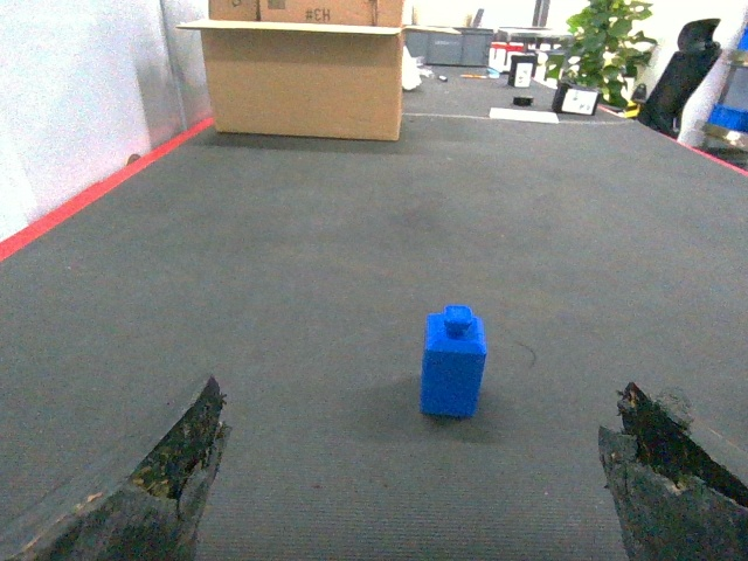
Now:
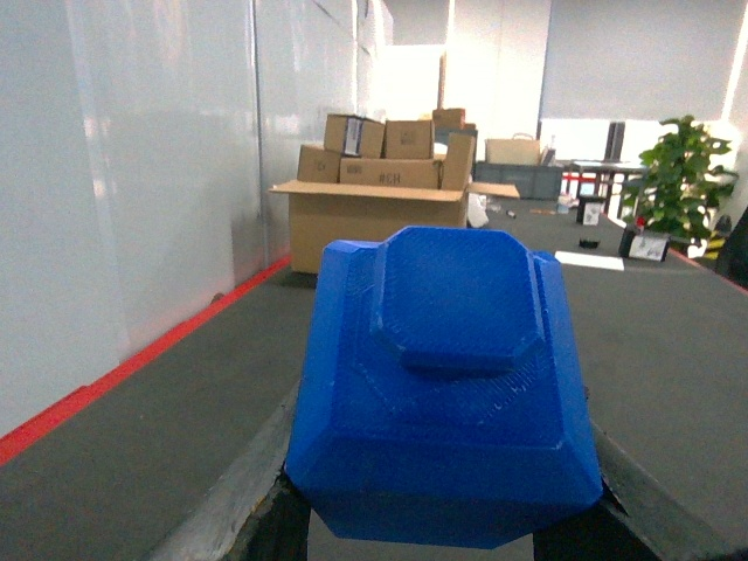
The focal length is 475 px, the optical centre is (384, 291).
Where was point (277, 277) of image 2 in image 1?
[201, 137]
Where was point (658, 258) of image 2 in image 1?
[589, 112]
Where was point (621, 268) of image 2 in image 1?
[555, 121]
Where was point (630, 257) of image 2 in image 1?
[563, 112]
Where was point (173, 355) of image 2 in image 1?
[94, 211]
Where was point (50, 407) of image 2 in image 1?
out of view
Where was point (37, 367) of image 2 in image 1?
out of view
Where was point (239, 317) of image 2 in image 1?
[163, 174]
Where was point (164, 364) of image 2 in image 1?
[85, 219]
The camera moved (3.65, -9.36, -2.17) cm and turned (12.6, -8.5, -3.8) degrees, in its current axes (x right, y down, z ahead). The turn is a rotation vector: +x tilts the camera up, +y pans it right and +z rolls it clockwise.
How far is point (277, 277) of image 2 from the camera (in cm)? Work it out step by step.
In image 1: (201, 137)
Lens distortion: small
Without the rotation = (201, 137) rotated by (-12.6, 8.5, 3.8) degrees = (291, 242)
Disparity in y = 242 - 277 = -35 px
Pixels from centre = 242 - 291 = -49 px
Depth = (focal length * move down - pixels from centre * move ahead) / disparity = (475 * (-9.36) - (-49) * (-2.17)) / (-35) = (-4446 - 106.33) / (-35) = -4552.33 / (-35) = 130.1 cm
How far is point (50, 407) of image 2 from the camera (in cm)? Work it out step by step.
In image 1: out of view, so can't triangulate
Depth: about 67.0 cm
